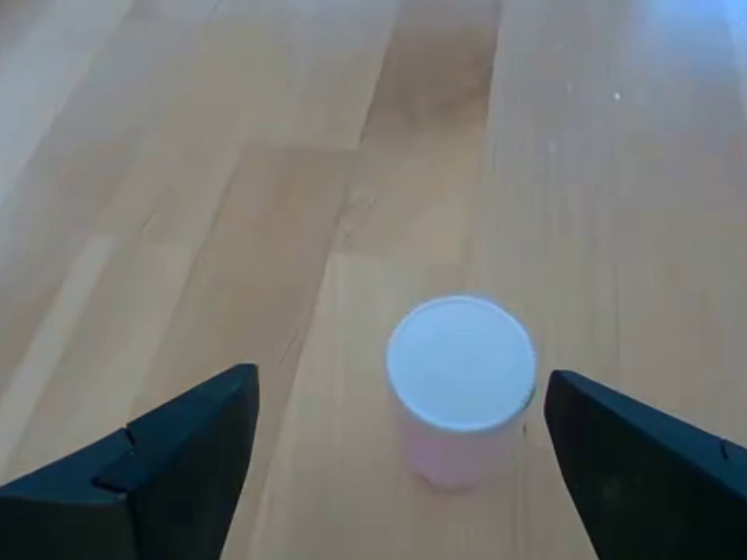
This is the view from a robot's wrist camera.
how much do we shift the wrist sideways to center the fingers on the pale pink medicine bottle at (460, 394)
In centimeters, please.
0.8 cm to the right.
